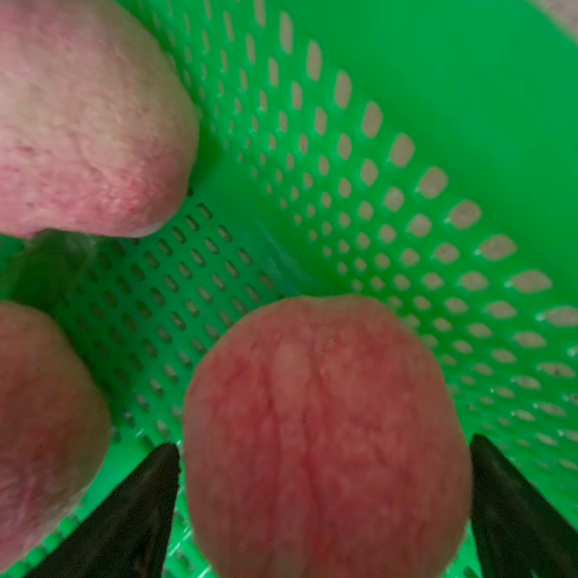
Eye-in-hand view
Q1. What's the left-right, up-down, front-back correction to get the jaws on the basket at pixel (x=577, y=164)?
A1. The fingertips need to go 0.035 m to the right, 0.077 m up and 0.014 m back.

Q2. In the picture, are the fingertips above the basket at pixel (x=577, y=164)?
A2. No.

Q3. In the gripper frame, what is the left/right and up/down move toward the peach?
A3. Needs 0.001 m to the right and 0.031 m up to point at the peach.

